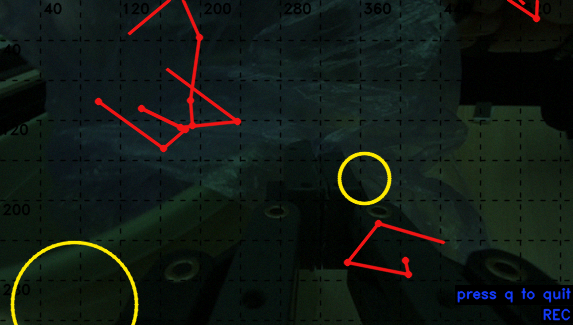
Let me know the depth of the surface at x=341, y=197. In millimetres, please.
about 83 mm
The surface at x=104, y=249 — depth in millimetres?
about 88 mm
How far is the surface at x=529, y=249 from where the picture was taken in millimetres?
about 255 mm
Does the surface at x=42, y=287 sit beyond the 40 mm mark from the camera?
yes
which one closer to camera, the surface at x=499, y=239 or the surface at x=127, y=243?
the surface at x=127, y=243
